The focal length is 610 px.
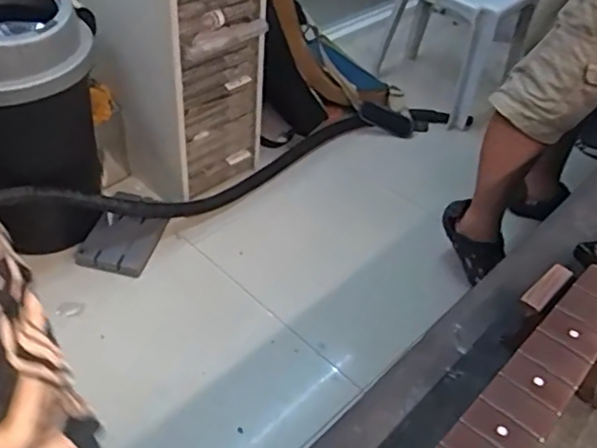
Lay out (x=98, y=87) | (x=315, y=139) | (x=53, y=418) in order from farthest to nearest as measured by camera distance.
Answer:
(x=315, y=139) → (x=98, y=87) → (x=53, y=418)

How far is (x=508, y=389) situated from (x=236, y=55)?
126.5cm

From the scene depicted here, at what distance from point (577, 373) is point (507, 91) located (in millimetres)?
1052

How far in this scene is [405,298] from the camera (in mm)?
1586

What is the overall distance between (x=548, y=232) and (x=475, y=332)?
18.5cm

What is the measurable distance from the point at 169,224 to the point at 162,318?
0.990 ft

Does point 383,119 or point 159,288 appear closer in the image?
point 159,288

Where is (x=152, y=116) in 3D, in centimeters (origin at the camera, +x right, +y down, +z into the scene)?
(-38.1, -27.8, 159.9)

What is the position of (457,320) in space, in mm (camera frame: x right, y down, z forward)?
(148, 90, 560)

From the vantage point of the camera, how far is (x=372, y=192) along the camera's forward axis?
198.5cm

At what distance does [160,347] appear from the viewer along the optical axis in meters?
1.428

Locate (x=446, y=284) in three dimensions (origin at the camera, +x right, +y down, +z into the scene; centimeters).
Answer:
(39.1, 16.1, 160.0)

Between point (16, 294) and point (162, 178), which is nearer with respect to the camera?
point (16, 294)

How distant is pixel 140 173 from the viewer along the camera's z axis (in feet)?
5.856

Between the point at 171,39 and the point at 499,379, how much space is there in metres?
1.158

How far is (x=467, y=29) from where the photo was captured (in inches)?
104.47

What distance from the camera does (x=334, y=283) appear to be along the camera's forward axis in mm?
1643

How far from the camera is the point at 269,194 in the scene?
1858 mm

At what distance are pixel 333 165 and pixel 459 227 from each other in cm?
51.5

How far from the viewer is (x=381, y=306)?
1572mm

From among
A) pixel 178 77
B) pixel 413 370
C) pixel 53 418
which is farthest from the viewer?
pixel 178 77

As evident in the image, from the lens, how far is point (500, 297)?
1.956 feet
